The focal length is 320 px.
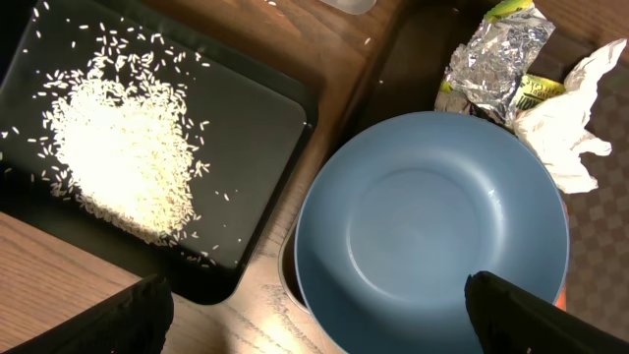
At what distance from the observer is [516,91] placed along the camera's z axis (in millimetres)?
243

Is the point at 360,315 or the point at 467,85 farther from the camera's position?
the point at 360,315

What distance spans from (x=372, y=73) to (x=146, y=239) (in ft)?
0.799

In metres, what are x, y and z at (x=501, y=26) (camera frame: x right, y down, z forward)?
(0.131, -0.108, 0.224)

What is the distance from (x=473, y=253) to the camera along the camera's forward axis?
0.280 metres

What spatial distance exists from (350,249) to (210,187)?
13.3cm

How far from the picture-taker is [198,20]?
0.269m

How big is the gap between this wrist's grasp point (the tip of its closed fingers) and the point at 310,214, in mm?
145

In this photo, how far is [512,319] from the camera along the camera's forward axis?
0.075 meters

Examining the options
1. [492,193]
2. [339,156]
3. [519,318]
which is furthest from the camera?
[492,193]

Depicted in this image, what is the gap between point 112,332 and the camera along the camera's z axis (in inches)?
2.74

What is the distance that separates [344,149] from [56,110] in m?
0.250

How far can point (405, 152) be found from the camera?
0.261 metres

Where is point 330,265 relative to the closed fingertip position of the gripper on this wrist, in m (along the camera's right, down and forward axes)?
(0.012, 0.041, 0.175)

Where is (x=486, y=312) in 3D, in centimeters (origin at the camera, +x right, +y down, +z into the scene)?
(4.6, 3.6, 8.6)

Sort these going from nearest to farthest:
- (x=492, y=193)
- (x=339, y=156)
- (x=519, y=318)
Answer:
(x=519, y=318) → (x=339, y=156) → (x=492, y=193)

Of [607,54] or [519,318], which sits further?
[607,54]

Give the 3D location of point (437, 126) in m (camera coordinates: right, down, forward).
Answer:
(0.090, -0.039, 0.238)

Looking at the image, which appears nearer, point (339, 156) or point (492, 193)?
point (339, 156)

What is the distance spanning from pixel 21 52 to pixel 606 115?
0.504 meters

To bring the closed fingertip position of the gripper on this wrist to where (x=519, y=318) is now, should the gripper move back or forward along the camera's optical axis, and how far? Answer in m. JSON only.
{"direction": "back", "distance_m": 0.023}

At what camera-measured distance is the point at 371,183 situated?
0.271 m

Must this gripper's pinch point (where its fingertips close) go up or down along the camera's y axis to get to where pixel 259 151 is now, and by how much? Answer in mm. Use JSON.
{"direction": "up", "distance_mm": 56}

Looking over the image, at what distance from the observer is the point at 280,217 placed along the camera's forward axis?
0.281 meters

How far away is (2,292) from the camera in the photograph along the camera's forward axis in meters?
0.285

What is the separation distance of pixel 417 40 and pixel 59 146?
1.051 feet

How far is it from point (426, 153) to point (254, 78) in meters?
0.157
